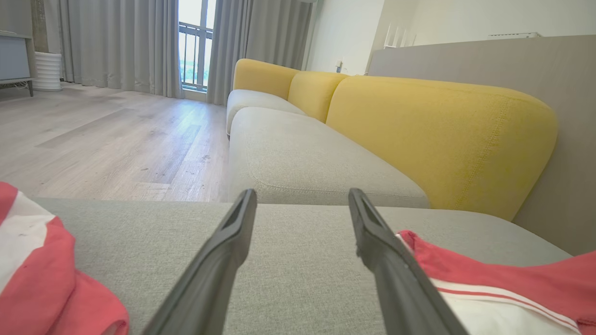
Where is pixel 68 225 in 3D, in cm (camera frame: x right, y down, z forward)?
(-25.0, 6.4, 24.6)

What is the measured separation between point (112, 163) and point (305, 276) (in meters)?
1.329

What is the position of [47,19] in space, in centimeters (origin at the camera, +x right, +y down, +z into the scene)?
(-273.1, -162.1, 246.4)

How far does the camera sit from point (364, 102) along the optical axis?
120.5 centimetres

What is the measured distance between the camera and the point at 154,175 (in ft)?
3.753

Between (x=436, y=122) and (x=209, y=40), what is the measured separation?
3373 mm

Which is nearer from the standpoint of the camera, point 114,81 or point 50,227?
point 50,227

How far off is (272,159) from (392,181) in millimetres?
347

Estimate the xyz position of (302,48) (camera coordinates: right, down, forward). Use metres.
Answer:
(0.072, -1.706, 3.421)

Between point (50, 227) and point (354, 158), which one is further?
point (354, 158)

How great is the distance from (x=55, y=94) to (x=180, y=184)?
7.322ft

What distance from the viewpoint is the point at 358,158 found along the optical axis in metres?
0.789

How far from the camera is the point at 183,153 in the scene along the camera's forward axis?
1473 mm

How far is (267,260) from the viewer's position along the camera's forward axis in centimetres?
24.3

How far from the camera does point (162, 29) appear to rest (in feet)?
9.657

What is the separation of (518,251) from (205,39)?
378.6 cm

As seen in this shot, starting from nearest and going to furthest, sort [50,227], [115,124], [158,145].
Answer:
[50,227], [158,145], [115,124]

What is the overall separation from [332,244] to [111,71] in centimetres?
380.7

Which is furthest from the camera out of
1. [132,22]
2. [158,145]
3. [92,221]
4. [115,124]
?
[132,22]

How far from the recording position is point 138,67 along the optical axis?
3020 mm

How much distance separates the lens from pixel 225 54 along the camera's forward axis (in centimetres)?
321.2

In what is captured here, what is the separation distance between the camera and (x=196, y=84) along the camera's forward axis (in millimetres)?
3396
